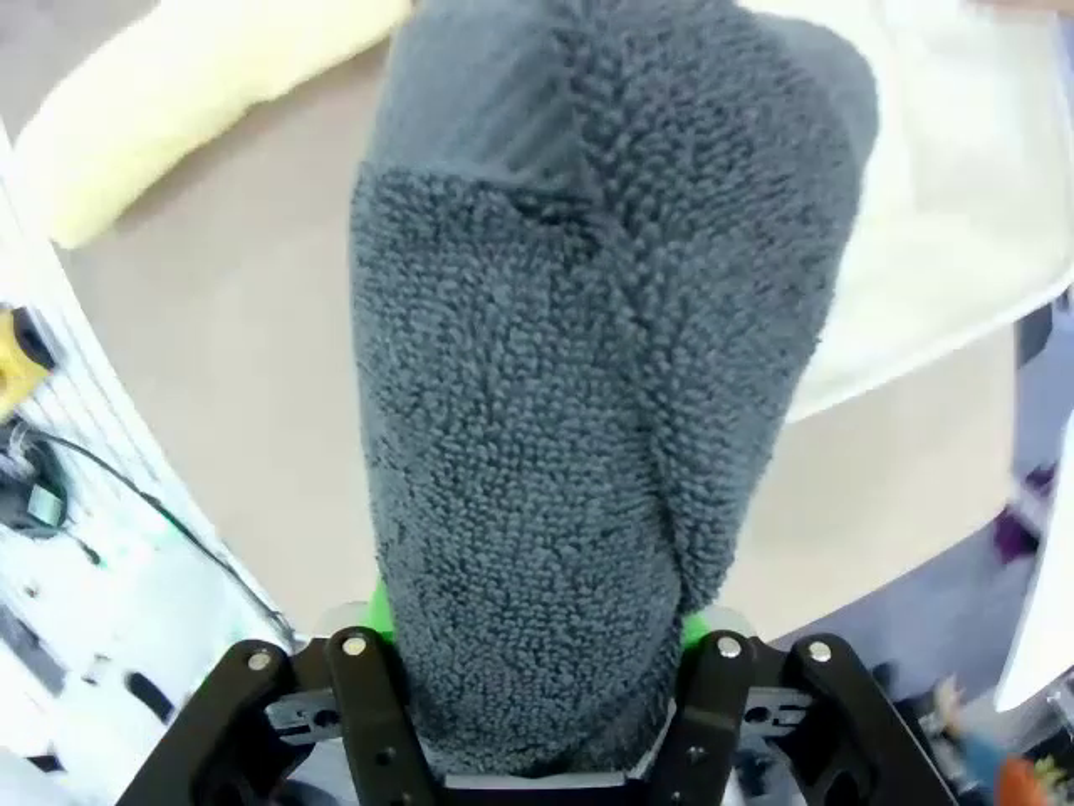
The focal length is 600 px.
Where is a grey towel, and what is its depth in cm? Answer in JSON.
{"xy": [588, 387], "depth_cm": 7.4}
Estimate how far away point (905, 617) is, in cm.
152.1
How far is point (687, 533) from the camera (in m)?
0.084
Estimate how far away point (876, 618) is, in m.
1.505
